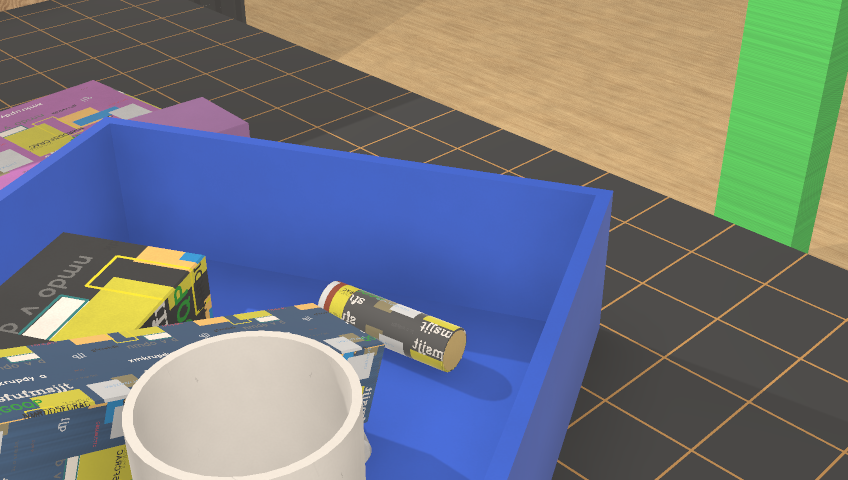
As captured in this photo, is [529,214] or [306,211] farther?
[306,211]

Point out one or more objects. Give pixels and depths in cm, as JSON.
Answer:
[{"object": "battery", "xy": [397, 325], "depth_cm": 46.9}]

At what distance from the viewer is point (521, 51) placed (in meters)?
2.861

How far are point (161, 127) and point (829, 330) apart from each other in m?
0.341

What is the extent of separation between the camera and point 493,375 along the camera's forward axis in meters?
0.466

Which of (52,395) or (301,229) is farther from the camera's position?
(301,229)

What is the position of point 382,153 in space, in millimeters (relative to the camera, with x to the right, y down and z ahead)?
(-26, -55, 666)

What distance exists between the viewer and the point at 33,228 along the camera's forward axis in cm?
48.2

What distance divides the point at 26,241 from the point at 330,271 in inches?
5.70

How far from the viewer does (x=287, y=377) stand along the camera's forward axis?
0.339 m

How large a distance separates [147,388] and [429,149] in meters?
0.382

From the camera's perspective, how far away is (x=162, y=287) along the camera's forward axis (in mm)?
402

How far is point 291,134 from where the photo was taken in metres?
0.691

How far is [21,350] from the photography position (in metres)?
0.335

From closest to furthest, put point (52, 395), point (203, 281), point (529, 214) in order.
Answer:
1. point (52, 395)
2. point (203, 281)
3. point (529, 214)

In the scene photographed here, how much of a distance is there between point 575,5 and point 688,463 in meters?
2.912

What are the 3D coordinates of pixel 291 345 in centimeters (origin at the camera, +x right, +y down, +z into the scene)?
(-4.2, 3.4, 33.2)

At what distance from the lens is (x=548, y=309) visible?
1.634 feet
